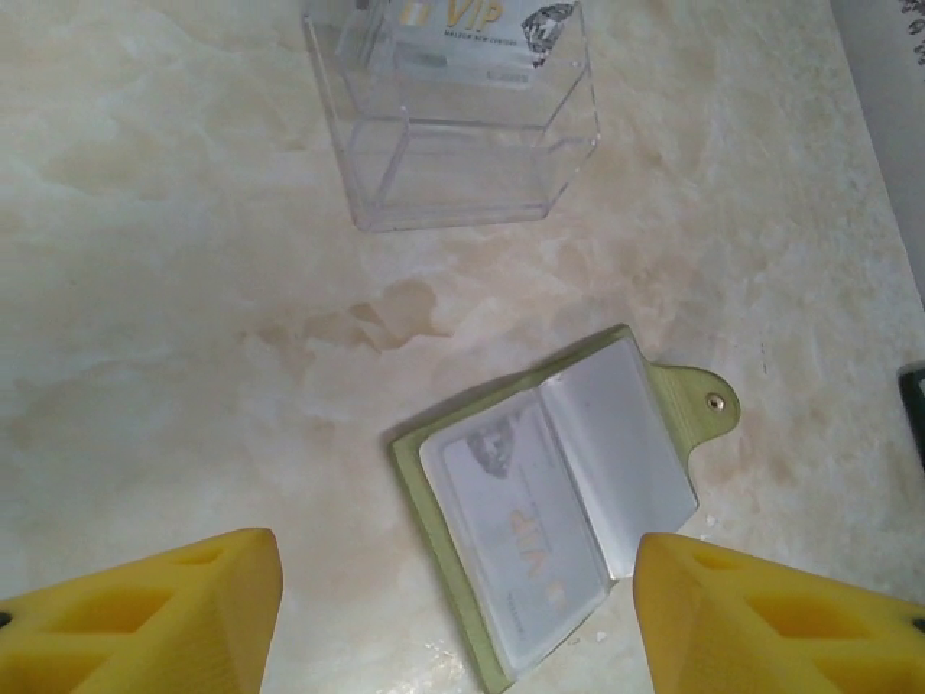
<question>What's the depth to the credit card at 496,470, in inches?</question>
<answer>9.0</answer>
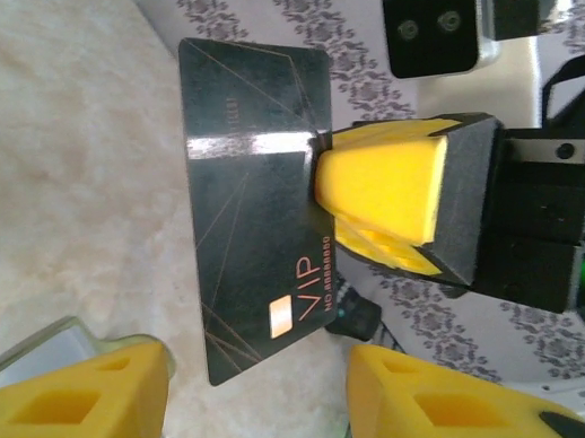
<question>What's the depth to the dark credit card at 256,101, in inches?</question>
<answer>4.5</answer>
